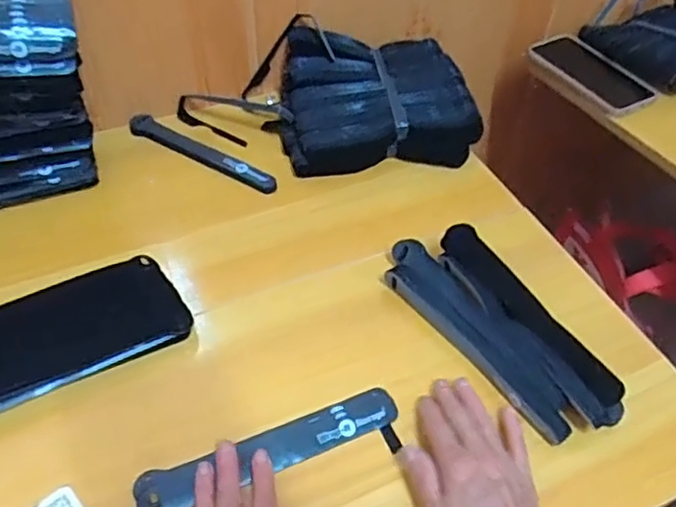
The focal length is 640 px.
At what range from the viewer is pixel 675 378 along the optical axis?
21.31 inches

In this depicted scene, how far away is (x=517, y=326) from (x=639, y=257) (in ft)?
1.554

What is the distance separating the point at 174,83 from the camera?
0.741 m

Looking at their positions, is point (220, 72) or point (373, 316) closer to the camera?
point (373, 316)

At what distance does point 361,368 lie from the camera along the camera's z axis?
0.534 m

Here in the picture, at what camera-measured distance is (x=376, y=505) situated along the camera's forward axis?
458 mm

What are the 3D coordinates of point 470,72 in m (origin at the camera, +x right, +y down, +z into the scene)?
(0.207, -0.281, 0.989)

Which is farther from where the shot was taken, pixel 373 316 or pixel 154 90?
pixel 154 90

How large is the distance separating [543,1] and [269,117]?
1.433 ft

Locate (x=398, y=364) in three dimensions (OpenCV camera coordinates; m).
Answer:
(0.051, 0.094, 0.540)

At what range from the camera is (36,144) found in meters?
0.618

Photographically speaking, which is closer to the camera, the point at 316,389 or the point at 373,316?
the point at 316,389

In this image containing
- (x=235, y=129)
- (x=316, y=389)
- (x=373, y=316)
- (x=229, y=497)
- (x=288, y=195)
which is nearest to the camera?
(x=229, y=497)

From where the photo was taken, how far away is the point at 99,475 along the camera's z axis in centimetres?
45.9

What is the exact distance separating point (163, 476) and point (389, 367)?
0.198 metres

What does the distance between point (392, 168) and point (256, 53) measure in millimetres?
218

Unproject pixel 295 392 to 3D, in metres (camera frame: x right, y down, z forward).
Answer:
(-0.034, 0.111, 0.510)

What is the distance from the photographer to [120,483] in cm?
45.5

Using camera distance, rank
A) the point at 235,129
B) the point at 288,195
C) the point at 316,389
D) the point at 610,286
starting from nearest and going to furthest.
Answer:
the point at 316,389 < the point at 288,195 < the point at 235,129 < the point at 610,286

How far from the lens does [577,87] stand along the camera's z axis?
81.0 centimetres

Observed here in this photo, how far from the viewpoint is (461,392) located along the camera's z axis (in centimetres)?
49.9

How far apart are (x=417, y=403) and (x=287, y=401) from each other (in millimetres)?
103

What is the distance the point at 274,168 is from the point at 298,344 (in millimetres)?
228
